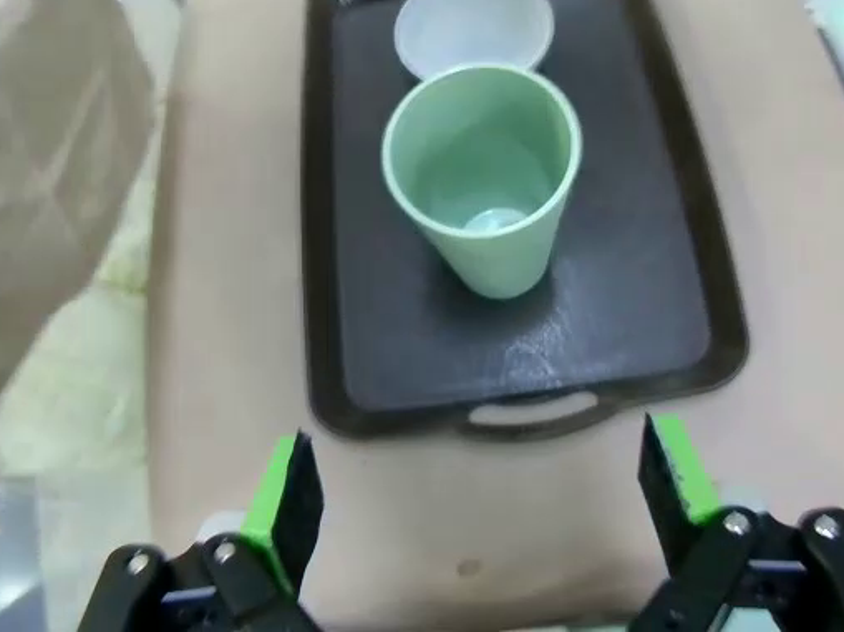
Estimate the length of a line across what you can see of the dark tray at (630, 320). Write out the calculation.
Actual size ~ 28.7 cm
Opposite edges: (303, 191), (707, 174)
Size in the image = sqrt((707 - 303)**2 + (191 - 174)**2) = 404 px
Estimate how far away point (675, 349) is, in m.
0.375
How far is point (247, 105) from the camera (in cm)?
49.1
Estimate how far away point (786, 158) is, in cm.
41.3
